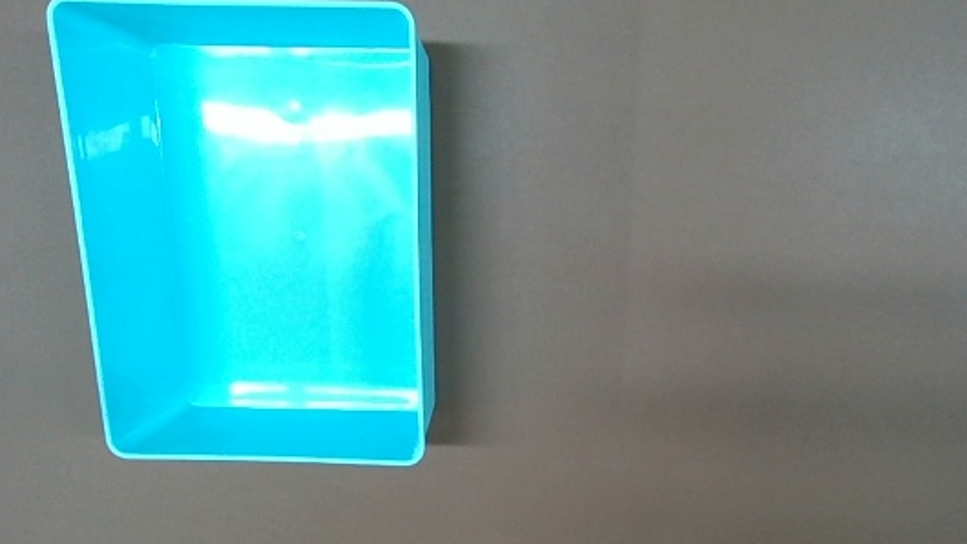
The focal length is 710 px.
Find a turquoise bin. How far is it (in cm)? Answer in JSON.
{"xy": [250, 137], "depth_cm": 56.8}
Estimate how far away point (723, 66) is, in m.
0.556
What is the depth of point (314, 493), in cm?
64.3
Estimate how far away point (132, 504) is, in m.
0.645
